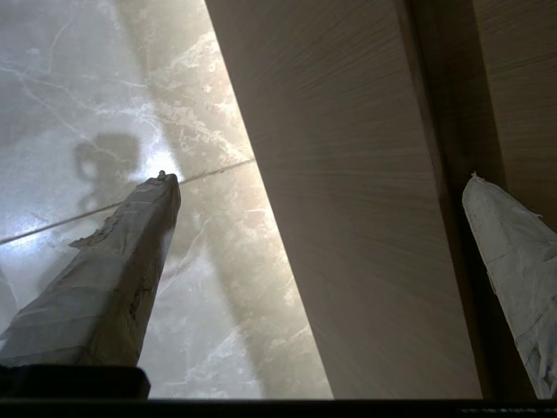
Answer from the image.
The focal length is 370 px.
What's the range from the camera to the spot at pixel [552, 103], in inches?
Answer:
About 3.8 inches from the camera.
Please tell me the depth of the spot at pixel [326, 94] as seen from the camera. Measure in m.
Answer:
Roughly 0.203 meters from the viewpoint.
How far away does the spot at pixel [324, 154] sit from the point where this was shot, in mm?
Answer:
Approximately 232 millimeters.
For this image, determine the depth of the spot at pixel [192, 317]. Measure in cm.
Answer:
About 60.3 centimeters.
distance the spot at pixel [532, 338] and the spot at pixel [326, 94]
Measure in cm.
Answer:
That's roughly 15.6 centimeters.
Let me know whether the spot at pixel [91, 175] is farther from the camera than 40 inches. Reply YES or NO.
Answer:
NO
